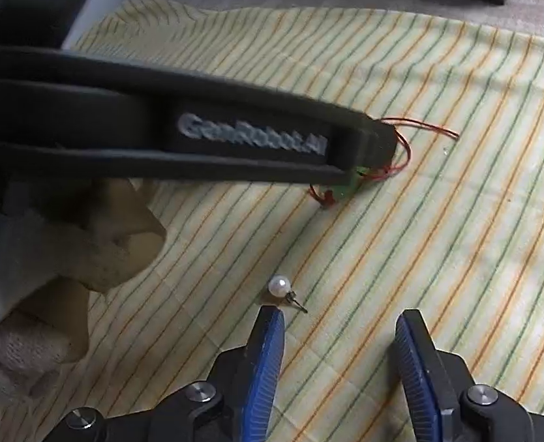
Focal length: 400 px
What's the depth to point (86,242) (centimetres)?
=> 10.2 cm.
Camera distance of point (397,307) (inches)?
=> 5.3 in.
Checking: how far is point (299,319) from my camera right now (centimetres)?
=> 14.7 cm.
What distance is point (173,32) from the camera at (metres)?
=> 0.292 m.
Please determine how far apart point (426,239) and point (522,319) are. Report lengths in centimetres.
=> 4.7 cm.
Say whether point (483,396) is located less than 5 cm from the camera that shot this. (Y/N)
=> N.
